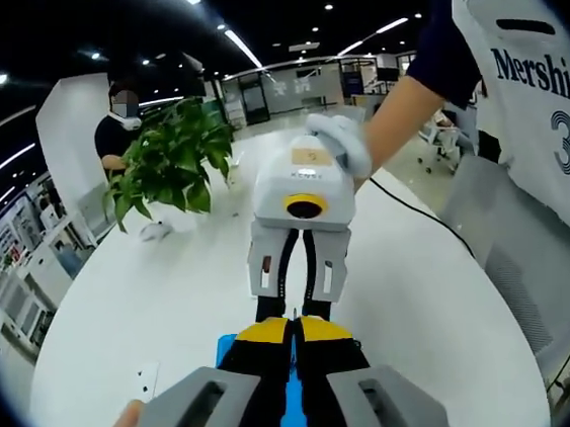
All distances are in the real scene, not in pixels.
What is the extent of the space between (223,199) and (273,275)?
1.911ft

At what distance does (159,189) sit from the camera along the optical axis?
42.1 cm

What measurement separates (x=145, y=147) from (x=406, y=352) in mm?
651

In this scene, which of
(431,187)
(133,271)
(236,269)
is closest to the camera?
(236,269)

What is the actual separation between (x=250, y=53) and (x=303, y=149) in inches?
241.71

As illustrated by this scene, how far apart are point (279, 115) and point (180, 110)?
20.751 feet

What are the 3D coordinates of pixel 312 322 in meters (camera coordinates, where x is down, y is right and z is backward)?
(0.059, 0.014, -0.105)

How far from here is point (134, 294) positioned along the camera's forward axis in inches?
15.43

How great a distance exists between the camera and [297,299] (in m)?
0.321

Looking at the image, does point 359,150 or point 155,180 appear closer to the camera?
point 359,150

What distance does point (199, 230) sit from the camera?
22.55 inches

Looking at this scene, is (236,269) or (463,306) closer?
(463,306)

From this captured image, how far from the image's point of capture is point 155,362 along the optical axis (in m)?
0.243

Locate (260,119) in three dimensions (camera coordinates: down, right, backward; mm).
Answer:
(-2908, -766, -6214)

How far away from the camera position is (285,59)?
5.244m

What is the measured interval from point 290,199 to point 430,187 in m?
2.343

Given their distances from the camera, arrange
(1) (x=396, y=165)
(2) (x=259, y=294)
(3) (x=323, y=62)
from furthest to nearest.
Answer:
(3) (x=323, y=62) > (1) (x=396, y=165) > (2) (x=259, y=294)

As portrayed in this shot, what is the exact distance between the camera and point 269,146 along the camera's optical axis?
3.977 ft

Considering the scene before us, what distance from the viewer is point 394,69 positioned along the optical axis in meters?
3.880

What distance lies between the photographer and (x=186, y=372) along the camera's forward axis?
229 mm

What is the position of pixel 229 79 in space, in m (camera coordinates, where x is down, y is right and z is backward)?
(-4.187, -1.757, -5.611)

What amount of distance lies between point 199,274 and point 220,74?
6.715 metres

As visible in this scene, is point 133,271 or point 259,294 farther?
point 133,271
